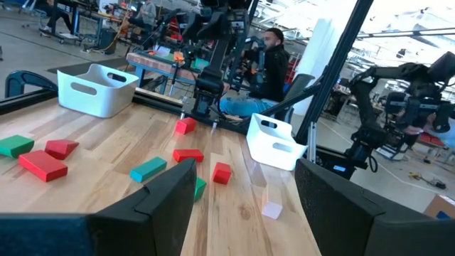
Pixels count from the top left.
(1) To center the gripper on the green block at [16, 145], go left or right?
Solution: left
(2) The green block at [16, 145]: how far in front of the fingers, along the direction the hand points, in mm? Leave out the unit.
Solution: 212
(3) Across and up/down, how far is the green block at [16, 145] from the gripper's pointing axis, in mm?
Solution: left: 326; down: 81
